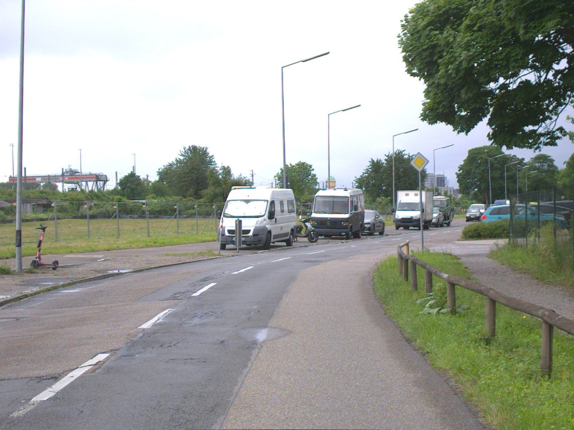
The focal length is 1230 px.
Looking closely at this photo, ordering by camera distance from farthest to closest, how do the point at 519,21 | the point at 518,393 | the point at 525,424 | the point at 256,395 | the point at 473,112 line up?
the point at 473,112 → the point at 519,21 → the point at 256,395 → the point at 518,393 → the point at 525,424

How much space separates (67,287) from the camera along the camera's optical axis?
2718 cm

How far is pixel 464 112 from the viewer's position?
26.3 metres

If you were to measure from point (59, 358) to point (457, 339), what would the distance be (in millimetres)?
4150

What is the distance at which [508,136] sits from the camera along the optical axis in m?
26.1

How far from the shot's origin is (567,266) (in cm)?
2547

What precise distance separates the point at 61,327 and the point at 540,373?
8789mm

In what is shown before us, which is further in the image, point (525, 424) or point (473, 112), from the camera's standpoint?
point (473, 112)

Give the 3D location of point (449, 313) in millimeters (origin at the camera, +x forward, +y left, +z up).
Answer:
(15048, -1992, -1198)

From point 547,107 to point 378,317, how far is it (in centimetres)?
1193

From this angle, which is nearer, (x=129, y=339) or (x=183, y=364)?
(x=183, y=364)

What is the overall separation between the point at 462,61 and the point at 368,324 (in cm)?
899

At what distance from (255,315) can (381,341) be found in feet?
11.8

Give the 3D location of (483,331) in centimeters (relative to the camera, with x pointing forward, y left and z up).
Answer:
(1343, -215, -126)

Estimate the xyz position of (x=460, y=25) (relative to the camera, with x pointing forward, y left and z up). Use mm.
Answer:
(24095, -3391, 3695)

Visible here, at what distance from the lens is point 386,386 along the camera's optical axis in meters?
10.2

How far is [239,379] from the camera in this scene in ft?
35.0

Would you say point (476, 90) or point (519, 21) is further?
point (476, 90)

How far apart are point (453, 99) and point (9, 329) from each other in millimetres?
11271

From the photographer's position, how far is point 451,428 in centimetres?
825

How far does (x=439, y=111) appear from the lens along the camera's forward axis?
2597 cm

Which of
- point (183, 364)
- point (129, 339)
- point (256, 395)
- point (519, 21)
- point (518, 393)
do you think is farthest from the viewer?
point (519, 21)

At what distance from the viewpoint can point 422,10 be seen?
2501cm
